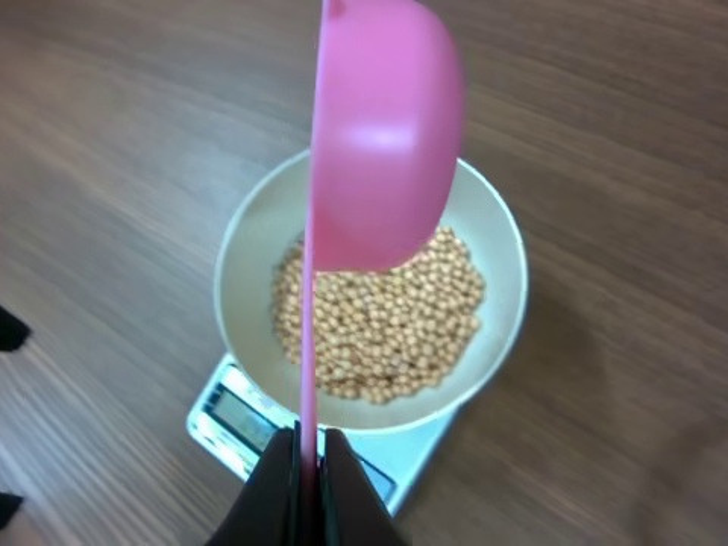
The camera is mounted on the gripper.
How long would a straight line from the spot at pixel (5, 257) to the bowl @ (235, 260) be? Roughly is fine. 30 centimetres
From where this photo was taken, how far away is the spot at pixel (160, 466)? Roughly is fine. 35 centimetres
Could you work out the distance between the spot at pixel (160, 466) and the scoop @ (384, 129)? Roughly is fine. 34 centimetres
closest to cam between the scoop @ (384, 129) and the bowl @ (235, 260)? The scoop
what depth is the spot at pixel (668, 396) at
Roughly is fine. 32 centimetres
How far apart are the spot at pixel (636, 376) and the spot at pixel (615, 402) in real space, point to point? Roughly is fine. 2 centimetres
